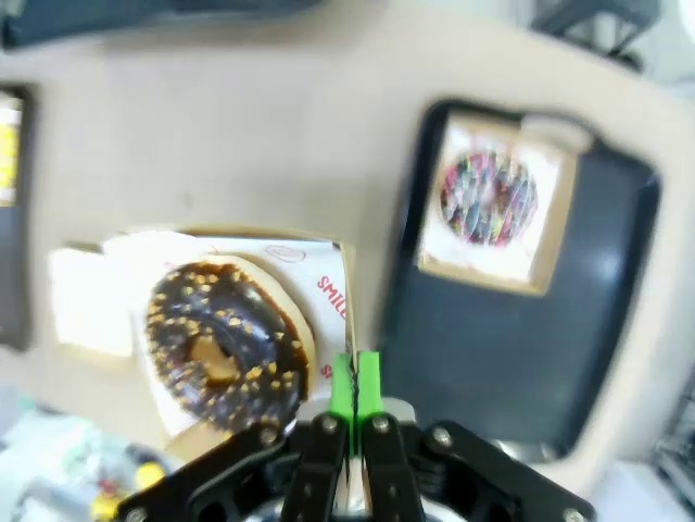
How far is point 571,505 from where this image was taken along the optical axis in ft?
0.211

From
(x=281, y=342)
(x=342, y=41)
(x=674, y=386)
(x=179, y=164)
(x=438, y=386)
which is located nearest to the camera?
(x=281, y=342)

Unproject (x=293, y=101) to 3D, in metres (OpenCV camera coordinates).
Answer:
(-0.055, -0.167, 0.365)

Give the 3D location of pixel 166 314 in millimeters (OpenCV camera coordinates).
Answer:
(-78, 19, 157)

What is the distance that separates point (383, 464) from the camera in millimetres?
84

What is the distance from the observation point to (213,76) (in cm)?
36.2

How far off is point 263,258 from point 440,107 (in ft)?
0.869

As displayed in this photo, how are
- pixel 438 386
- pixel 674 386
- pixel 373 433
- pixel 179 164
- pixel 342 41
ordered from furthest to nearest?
pixel 674 386 → pixel 438 386 → pixel 179 164 → pixel 342 41 → pixel 373 433

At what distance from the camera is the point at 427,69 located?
351 mm

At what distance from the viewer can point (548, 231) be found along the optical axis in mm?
360

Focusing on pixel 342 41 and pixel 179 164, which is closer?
pixel 342 41

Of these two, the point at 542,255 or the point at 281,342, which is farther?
the point at 542,255

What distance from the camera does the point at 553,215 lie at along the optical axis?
35.6cm

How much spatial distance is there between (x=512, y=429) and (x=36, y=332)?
26.46 inches

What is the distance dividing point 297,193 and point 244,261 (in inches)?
9.66

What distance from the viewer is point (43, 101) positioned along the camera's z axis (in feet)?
1.219

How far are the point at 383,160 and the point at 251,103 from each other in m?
0.146

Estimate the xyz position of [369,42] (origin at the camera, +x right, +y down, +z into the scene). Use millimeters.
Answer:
(21, -225, 347)

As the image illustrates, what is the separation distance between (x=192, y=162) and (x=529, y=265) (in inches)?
14.25

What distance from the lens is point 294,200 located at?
0.388 meters

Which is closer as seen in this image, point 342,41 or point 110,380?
point 342,41

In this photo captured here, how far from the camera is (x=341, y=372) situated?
0.428 feet

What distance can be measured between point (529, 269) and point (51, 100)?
606mm
